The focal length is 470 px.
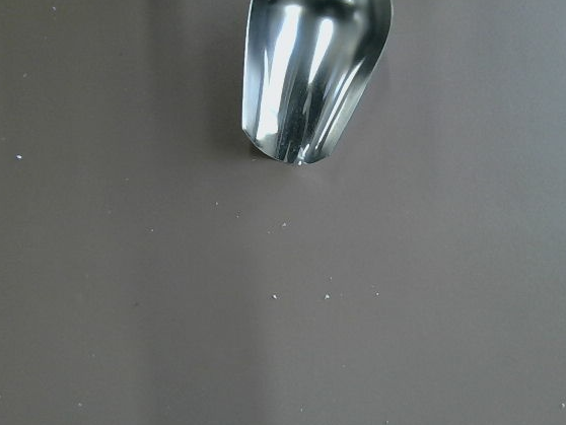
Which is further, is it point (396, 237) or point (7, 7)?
point (7, 7)

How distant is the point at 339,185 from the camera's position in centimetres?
35.4

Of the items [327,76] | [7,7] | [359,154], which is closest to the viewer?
[327,76]

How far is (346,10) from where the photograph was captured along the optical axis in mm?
328

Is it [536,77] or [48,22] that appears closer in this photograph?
[536,77]

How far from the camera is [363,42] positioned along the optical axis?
323mm

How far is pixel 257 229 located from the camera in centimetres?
35.8

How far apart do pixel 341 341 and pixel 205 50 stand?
0.805 feet

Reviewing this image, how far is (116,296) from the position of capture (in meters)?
0.366

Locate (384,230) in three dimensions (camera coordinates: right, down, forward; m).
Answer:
(0.077, 0.014, 0.350)

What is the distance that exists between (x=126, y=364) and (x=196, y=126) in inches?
7.53

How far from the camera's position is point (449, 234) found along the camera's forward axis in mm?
346

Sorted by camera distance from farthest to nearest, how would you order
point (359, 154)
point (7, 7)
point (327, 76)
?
point (7, 7) > point (359, 154) > point (327, 76)

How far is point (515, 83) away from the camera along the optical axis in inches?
13.56

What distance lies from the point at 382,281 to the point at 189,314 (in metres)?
0.150

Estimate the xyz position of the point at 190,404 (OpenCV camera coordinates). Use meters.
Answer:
(-0.071, 0.147, 0.360)

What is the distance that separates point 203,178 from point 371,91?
144 mm

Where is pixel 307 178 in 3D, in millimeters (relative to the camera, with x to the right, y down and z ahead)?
(19, -26, 356)

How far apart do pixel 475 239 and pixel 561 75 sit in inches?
5.44

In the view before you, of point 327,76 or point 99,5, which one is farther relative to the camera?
point 99,5

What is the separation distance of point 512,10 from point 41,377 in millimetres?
456

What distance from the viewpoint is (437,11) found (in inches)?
13.78

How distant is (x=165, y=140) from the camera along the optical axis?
36.5 centimetres
